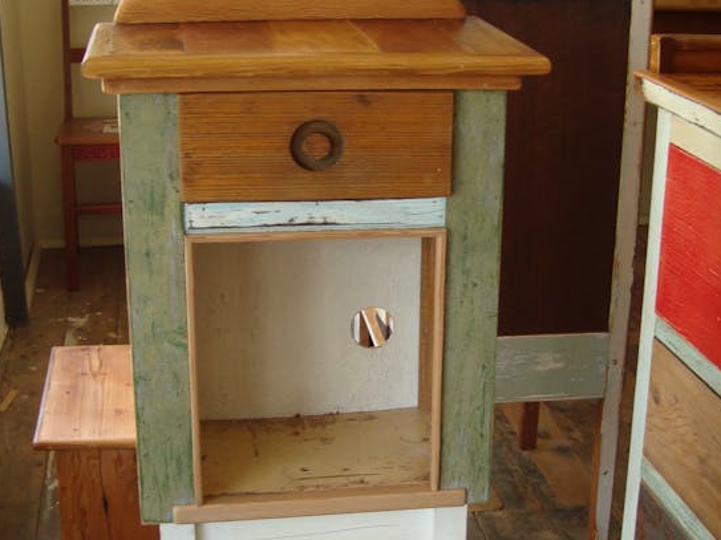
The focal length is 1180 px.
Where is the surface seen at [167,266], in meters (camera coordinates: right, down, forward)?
(-0.23, 0.00, 1.42)

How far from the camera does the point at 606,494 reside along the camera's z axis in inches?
95.6

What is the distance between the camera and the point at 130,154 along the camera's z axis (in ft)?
4.48

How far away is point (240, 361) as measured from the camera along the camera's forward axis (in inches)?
68.7

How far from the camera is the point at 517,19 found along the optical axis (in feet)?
7.07

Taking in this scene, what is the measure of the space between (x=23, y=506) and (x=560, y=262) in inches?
53.1

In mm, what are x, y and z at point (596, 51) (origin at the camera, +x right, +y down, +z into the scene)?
(436, -404, 2190)

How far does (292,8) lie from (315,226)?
1.02ft

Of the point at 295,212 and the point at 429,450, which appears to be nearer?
the point at 295,212

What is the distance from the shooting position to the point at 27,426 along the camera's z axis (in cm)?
309

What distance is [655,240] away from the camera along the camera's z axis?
1723 millimetres

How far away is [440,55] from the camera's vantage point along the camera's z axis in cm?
136

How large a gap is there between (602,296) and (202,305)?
3.04 ft

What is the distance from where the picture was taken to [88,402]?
8.02 feet

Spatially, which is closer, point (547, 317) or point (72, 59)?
point (547, 317)

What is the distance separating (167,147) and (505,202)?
102cm

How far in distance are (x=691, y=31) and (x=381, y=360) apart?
310cm

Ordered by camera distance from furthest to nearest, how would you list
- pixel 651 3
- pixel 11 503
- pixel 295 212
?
pixel 11 503 > pixel 651 3 > pixel 295 212

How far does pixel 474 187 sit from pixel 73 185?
3026 mm

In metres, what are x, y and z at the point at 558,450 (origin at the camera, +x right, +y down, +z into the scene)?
(0.51, 0.46, 3.02)

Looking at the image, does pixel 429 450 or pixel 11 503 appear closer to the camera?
pixel 429 450

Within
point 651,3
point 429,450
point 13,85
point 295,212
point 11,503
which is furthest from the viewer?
point 13,85

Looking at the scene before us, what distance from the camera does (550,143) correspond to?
223 centimetres
